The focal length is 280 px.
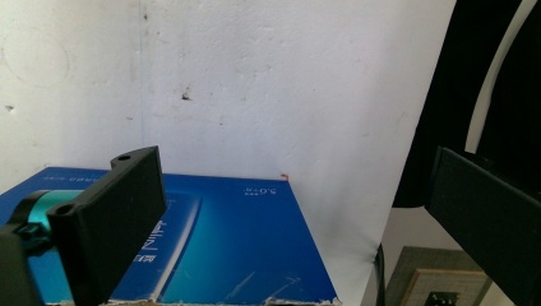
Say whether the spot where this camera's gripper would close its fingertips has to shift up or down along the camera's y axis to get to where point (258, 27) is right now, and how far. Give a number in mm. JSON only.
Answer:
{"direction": "up", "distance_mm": 118}

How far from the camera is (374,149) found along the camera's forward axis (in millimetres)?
316

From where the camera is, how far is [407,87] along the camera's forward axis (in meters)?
0.296

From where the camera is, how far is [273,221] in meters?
0.232

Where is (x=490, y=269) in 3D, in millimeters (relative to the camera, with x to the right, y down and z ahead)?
(58, 31, 73)

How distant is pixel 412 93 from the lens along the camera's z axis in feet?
0.982

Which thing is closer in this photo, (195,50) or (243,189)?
(195,50)

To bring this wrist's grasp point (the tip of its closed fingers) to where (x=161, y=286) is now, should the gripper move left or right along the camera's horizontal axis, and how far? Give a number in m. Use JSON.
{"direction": "left", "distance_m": 0.071}

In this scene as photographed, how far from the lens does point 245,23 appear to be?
0.252 m

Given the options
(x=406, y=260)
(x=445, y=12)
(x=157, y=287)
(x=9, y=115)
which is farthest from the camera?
(x=406, y=260)

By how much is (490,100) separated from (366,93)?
20.3 centimetres

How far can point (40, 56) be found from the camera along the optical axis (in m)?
0.237

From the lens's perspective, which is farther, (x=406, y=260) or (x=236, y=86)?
(x=406, y=260)

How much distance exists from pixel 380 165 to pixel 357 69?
116mm

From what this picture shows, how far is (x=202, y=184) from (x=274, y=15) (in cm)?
17.5

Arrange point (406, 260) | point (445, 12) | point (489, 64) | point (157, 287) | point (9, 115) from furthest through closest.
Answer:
point (406, 260) → point (489, 64) → point (445, 12) → point (9, 115) → point (157, 287)

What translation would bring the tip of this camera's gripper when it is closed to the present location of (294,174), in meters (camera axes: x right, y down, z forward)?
(0.016, 0.022, 0.200)

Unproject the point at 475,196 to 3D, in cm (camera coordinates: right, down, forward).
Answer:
(5.8, 1.2, 7.7)

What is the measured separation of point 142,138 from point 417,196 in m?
0.383

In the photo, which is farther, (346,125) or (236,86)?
(346,125)

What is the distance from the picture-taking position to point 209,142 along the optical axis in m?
0.285

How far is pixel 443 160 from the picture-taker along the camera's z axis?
0.090 metres

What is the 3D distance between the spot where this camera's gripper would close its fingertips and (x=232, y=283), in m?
0.097

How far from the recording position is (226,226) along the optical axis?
217 millimetres

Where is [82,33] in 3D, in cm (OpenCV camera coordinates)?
(-16.2, -10.3, 23.6)

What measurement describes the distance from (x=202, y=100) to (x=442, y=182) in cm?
22.6

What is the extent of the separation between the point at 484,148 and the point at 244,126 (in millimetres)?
347
